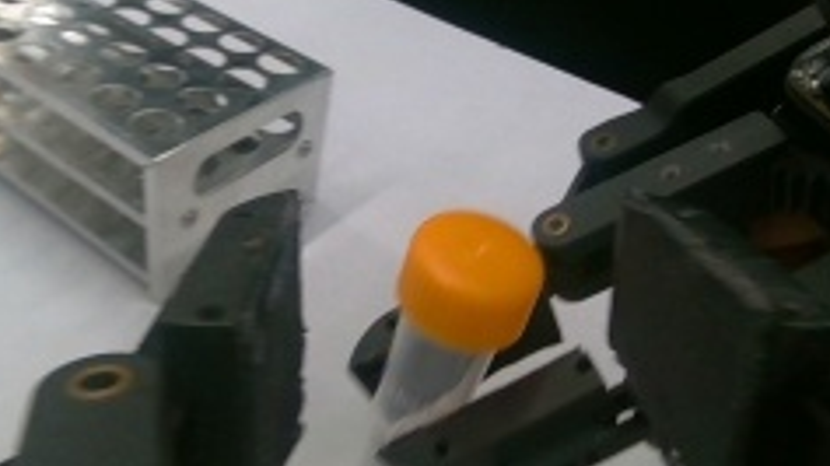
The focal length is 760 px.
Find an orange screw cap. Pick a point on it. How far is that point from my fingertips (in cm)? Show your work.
Where the fingertips would meet: at (449, 255), depth ≈ 11.2 cm
Orange screw cap: at (471, 278), depth ≈ 11.0 cm
Ahead = object depth − fingertip depth = 11.0 − 11.2 = -0.2 cm
Right of the fingertips ≈ 0.3 cm
Down from the fingertips ≈ 0.3 cm
Total distance = √(ahead² + right² + down²) = √((-0.2)² + 0.3² + 0.3²) = 0.5 cm
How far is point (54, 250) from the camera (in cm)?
32.5
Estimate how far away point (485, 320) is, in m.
0.111
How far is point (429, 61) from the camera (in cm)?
50.5
